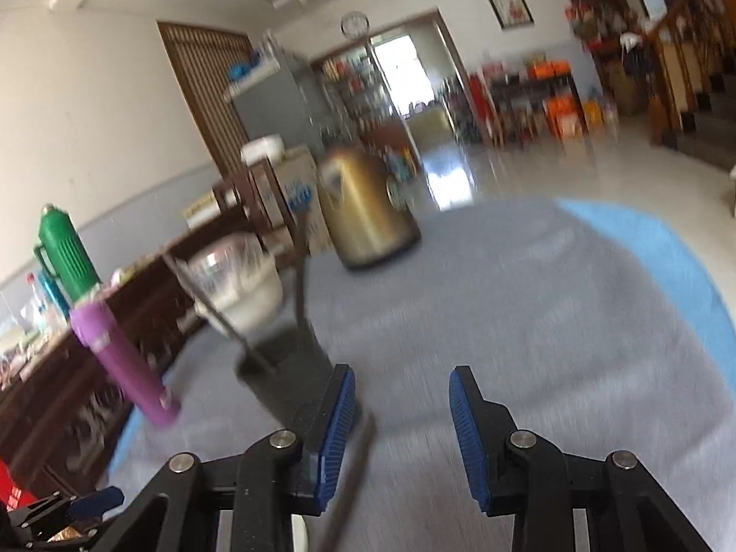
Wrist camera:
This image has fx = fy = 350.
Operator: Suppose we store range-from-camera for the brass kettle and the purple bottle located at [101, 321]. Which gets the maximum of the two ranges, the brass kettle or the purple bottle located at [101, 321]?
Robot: the brass kettle
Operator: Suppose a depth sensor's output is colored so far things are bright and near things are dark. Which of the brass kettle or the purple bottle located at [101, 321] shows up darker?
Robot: the purple bottle
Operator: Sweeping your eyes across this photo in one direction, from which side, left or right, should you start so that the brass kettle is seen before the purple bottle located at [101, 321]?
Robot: right
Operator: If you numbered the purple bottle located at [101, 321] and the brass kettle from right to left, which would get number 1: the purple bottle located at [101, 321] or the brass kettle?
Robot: the brass kettle
